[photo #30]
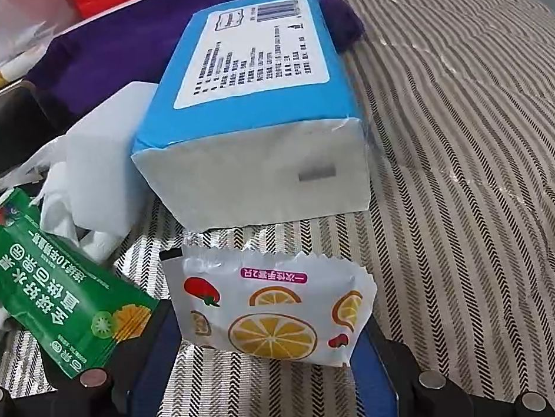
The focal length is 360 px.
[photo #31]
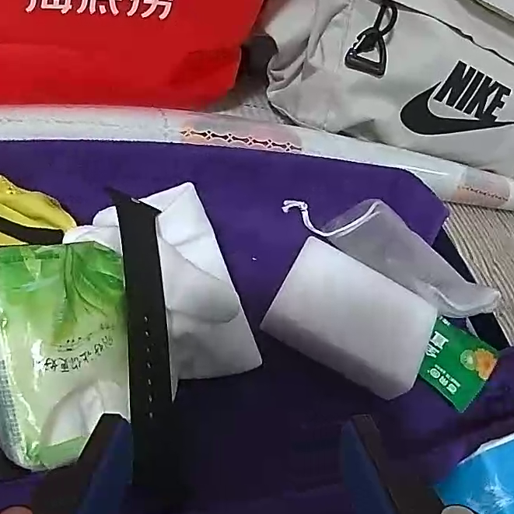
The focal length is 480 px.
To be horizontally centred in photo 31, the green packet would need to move left.
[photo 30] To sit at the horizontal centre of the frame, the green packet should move right.
